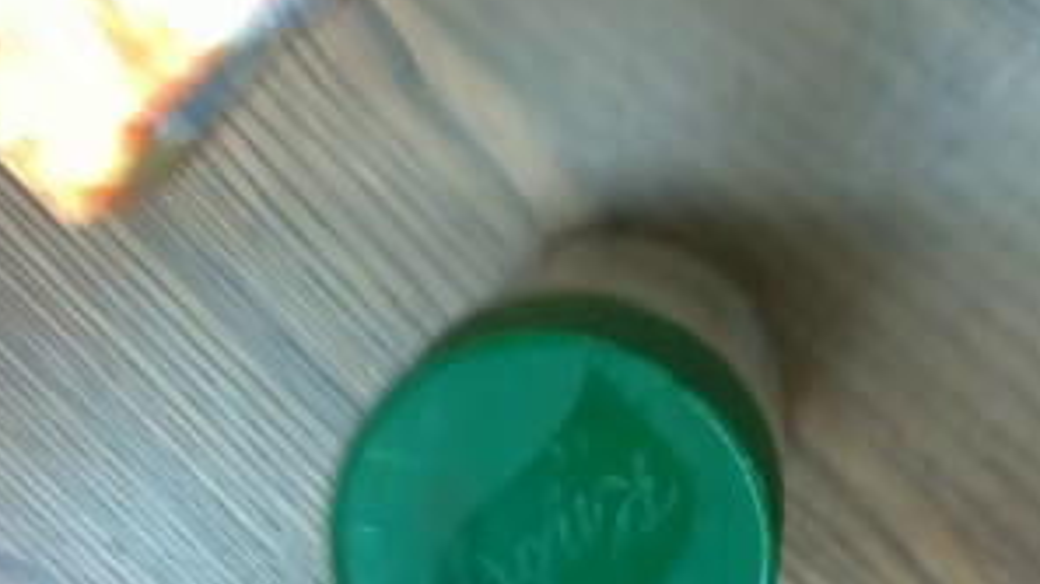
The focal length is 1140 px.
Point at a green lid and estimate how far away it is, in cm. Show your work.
Pixel: (558, 494)
Edge pixels: (334, 524), (779, 524)
Apparent size = 779 − 334 = 445 px
True size ≈ 6.3 cm
Depth = focal length × true size / apparent size = 1140 × 6.3 / 445 = 16.1 cm
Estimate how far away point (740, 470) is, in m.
0.156
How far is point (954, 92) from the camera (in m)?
0.223
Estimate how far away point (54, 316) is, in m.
0.260
